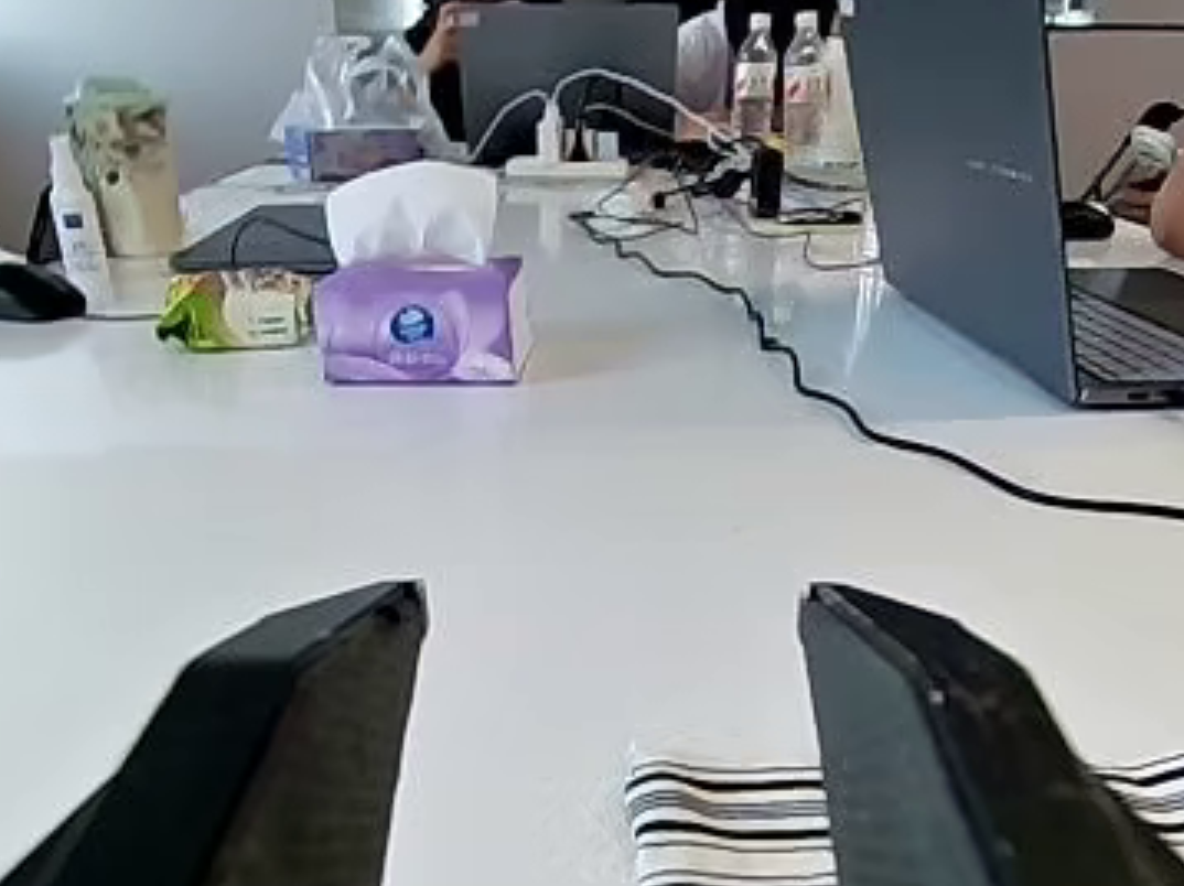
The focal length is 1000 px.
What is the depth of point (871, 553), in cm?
39.6
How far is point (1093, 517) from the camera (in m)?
0.419
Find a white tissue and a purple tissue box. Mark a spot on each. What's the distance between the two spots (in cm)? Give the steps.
White tissue: at (411, 213), depth ≈ 60.2 cm
Purple tissue box: at (395, 322), depth ≈ 58.9 cm
Gap in the image plane ≈ 6.9 cm
Depth gap = 60.2 - 58.9 = 1.3 cm
Straight-line distance = sqrt(gap in the image plane^2 + depth gap^2) = sqrt(6.9^2 + 1.3^2) = 7.0 cm
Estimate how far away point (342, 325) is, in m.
0.590
